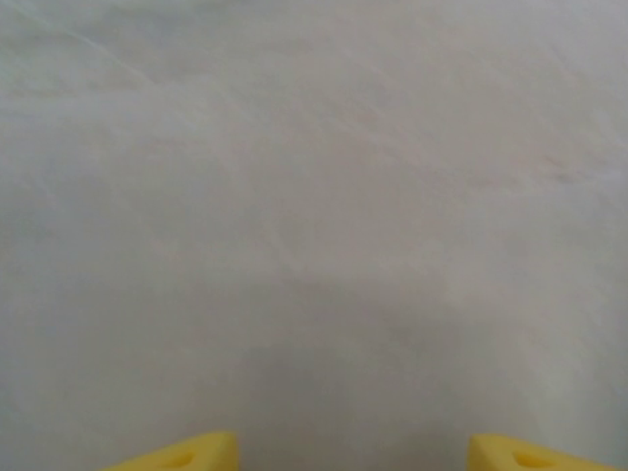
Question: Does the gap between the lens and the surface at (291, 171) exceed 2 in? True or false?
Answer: true

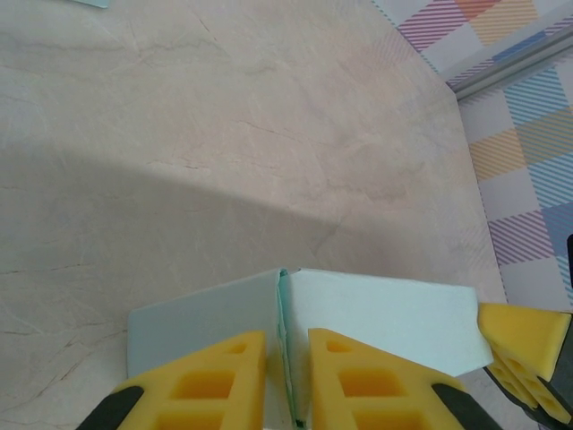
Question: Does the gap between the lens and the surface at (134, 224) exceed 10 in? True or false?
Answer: false

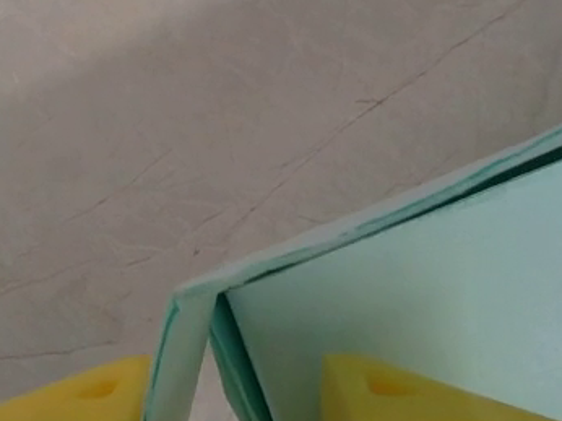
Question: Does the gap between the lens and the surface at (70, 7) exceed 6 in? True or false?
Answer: true

